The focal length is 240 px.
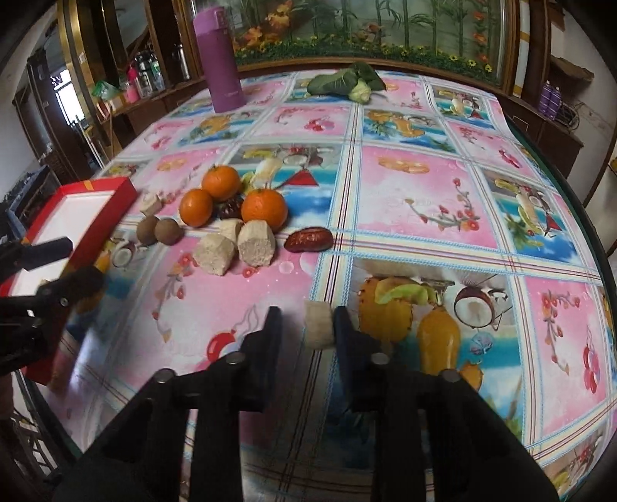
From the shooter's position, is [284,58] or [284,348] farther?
[284,58]

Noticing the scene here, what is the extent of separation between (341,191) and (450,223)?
0.317 ft

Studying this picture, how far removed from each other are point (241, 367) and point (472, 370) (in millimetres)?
125

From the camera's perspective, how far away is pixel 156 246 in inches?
7.18

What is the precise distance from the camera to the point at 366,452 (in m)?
0.084

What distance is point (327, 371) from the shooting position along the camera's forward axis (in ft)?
0.374

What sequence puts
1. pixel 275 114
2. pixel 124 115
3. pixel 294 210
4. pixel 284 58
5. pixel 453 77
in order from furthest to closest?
pixel 124 115 → pixel 284 58 → pixel 453 77 → pixel 275 114 → pixel 294 210

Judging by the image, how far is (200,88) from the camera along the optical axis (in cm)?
110.4

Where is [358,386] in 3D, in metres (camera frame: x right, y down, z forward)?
(0.017, 0.043, 0.069)

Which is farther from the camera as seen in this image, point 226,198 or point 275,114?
point 275,114

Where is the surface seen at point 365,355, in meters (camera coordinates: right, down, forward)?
(0.023, 0.038, 0.083)

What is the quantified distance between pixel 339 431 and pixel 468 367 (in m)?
0.081

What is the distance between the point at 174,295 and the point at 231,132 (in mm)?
263

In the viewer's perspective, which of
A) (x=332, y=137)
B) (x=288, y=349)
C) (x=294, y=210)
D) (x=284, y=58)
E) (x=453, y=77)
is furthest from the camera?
(x=284, y=58)

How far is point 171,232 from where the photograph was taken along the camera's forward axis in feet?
0.562

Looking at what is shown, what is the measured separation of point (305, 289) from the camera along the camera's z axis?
0.145 m

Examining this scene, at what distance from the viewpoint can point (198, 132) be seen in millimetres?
335

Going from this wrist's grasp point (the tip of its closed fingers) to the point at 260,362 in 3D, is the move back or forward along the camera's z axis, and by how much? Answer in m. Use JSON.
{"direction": "back", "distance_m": 0.049}

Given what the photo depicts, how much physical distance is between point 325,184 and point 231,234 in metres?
0.097

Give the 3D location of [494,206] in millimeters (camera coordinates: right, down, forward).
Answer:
(186, -47, 176)

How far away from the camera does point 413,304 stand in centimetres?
13.2

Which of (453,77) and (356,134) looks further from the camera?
(453,77)

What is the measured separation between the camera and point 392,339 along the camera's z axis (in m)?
0.121

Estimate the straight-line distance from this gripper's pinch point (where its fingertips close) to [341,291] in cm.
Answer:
2.8

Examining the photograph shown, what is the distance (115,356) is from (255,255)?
134 millimetres

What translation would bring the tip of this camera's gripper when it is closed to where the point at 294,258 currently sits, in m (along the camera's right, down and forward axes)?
(-0.009, -0.034, 0.031)

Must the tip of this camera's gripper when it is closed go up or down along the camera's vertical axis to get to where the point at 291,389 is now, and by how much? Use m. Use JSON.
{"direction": "down", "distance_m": 0.033}
